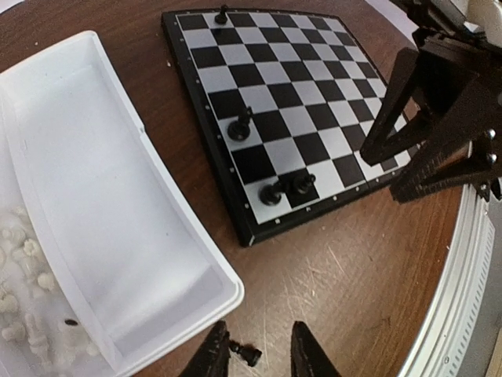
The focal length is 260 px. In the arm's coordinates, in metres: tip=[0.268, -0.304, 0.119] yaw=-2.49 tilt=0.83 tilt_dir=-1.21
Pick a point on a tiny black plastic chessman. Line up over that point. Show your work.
Tiny black plastic chessman: at (239, 129)
Going straight down, the gripper lands at: (228, 316)
Error right in the picture: about 0.006 m
Error up in the picture: about 0.146 m
Picture right, in the arm's axes = (cos(yaw), sin(yaw)) = (cos(-2.49), sin(-2.49)) = (-0.795, -0.606)
Picture up, in the arm's axes = (-sin(yaw), cos(yaw)) = (0.606, -0.795)
Move = error right * picture right + error up * picture up = 0.006 * (-0.795, -0.606) + 0.146 * (0.606, -0.795) = (0.084, -0.120) m
Target = tip + move = (0.268, -0.304) + (0.084, -0.120) = (0.352, -0.424) m
Distance to move = sqrt(0.084^2 + (-0.120)^2) = 0.146 m
Lined up to begin with (within 0.02 m)? 0.146 >= 0.02, so no
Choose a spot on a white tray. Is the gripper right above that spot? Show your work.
White tray: at (145, 279)
Going straight down, the gripper lands at: (228, 316)
Error right in the picture: about -0.058 m
Error up in the picture: about 0.021 m
Picture right, in the arm's axes = (cos(yaw), sin(yaw)) = (cos(-2.49), sin(-2.49)) = (-0.795, -0.606)
Picture up, in the arm's axes = (-sin(yaw), cos(yaw)) = (0.606, -0.795)
Move = error right * picture right + error up * picture up = -0.058 * (-0.795, -0.606) + 0.021 * (0.606, -0.795) = (0.059, 0.018) m
Target = tip + move = (0.268, -0.304) + (0.059, 0.018) = (0.327, -0.286) m
Distance to move = sqrt(0.059^2 + 0.018^2) = 0.062 m
Lined up (within 0.02 m)? 0.062 >= 0.02, so no
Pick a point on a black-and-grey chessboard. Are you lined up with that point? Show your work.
Black-and-grey chessboard: at (296, 67)
Going straight down, the gripper lands at: (228, 316)
Error right in the picture: about 0.068 m
Error up in the picture: about 0.252 m
Picture right, in the arm's axes = (cos(yaw), sin(yaw)) = (cos(-2.49), sin(-2.49)) = (-0.795, -0.606)
Picture up, in the arm's axes = (-sin(yaw), cos(yaw)) = (0.606, -0.795)
Move = error right * picture right + error up * picture up = 0.068 * (-0.795, -0.606) + 0.252 * (0.606, -0.795) = (0.099, -0.242) m
Target = tip + move = (0.268, -0.304) + (0.099, -0.242) = (0.367, -0.546) m
Distance to move = sqrt(0.099^2 + (-0.242)^2) = 0.261 m
Lined up (within 0.02 m)? 0.261 >= 0.02, so no
